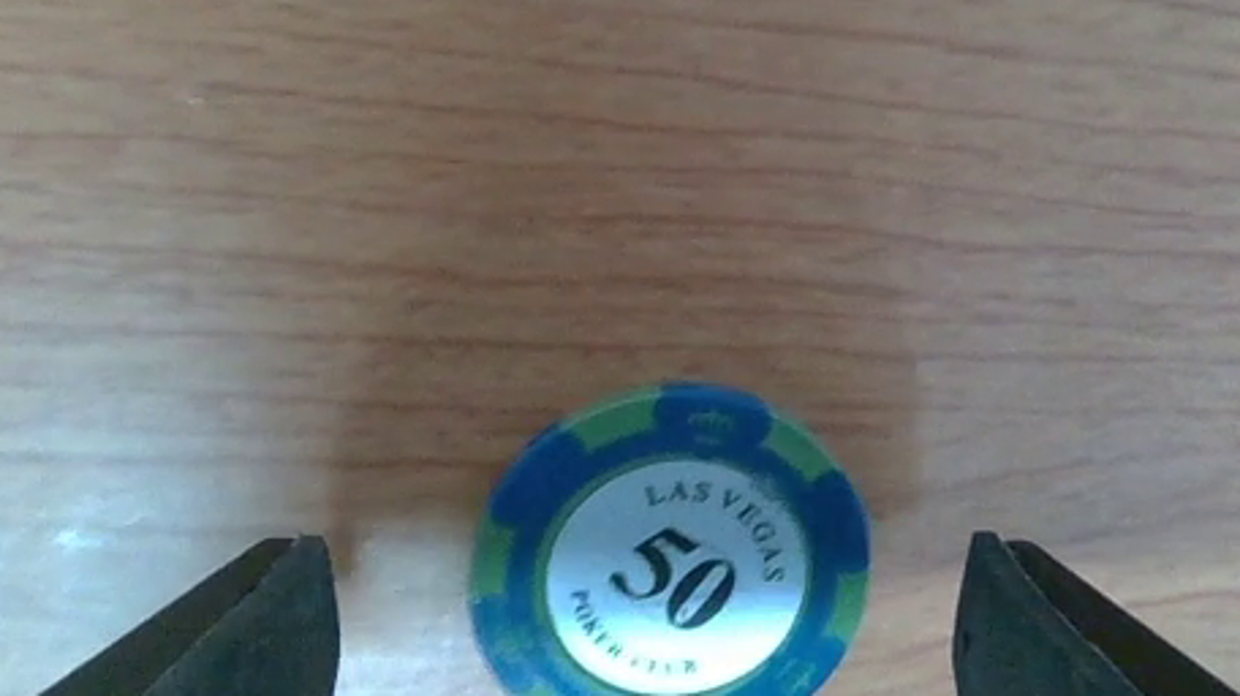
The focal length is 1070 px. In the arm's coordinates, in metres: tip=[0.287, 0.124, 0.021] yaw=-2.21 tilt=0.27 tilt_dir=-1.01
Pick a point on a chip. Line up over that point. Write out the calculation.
Chip: pixel (673, 547)
Going straight down, the gripper lands at: (639, 558)
Gap right in the picture ≈ 0.003 m
Gap up in the picture ≈ 0.001 m
Picture right, in the arm's axes = (cos(yaw), sin(yaw)) = (cos(-2.21), sin(-2.21)) = (-0.597, -0.803)
Picture up, in the arm's axes = (-sin(yaw), cos(yaw)) = (0.803, -0.597)
Move = gap right × picture right + gap up × picture up = 0.003 × (-0.597, -0.803) + 0.001 × (0.803, -0.597) = (-0.001, -0.003) m
Target = tip + move = (0.287, 0.124) + (-0.001, -0.003) = (0.286, 0.121) m
Distance to move = √((-0.001)² + (-0.003)²) = 0.003 m
Lined up before moving (within 0.02 m)? 0.003 < 0.02, so yes
